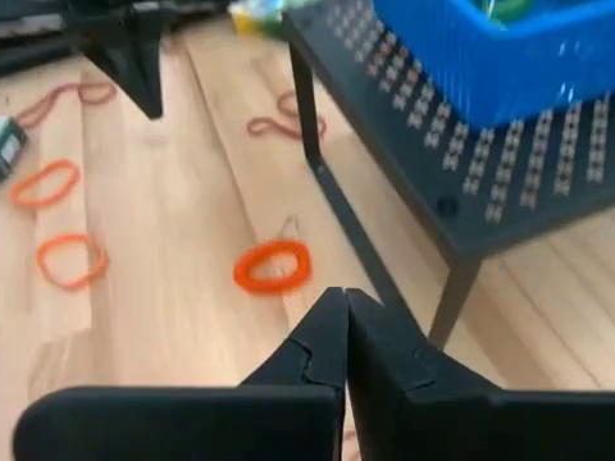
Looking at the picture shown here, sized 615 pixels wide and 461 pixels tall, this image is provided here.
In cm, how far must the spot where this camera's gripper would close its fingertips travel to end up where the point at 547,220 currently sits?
9.9

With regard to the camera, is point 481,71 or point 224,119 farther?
point 224,119

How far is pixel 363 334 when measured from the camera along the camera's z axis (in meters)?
0.080

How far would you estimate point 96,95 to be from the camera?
49.0 cm

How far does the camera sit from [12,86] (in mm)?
523

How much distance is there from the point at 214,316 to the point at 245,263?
4.7 centimetres

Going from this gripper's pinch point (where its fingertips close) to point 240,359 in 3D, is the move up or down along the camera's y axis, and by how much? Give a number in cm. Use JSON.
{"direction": "down", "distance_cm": 6.9}

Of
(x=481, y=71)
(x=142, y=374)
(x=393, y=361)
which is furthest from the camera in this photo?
(x=142, y=374)

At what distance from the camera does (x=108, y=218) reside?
1.223ft

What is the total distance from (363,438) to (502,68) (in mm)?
138

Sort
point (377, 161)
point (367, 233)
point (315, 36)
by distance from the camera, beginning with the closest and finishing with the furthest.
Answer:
point (377, 161) < point (315, 36) < point (367, 233)

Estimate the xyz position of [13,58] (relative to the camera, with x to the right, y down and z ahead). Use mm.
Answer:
(-380, -223, 534)

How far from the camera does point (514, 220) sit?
160 millimetres

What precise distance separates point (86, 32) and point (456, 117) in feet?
0.836

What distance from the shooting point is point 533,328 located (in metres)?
0.271

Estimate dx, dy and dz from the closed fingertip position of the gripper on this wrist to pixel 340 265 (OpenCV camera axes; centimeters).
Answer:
(1.4, 0.8, 20.7)

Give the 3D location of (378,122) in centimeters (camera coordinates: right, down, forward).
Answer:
(3.5, -5.3, 20.3)

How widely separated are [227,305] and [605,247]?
11.04 inches

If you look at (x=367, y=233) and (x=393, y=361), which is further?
(x=367, y=233)

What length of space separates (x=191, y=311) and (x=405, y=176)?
20.0 centimetres

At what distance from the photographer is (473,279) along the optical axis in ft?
0.581

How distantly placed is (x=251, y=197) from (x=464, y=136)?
215 mm

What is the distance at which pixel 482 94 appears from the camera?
17.0 centimetres

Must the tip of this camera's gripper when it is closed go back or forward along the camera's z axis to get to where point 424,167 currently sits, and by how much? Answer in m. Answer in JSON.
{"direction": "forward", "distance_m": 0.073}

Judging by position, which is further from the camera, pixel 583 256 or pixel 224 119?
pixel 224 119

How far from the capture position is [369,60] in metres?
0.234

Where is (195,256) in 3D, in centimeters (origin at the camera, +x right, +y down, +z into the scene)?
(-9.1, 2.1, 33.6)
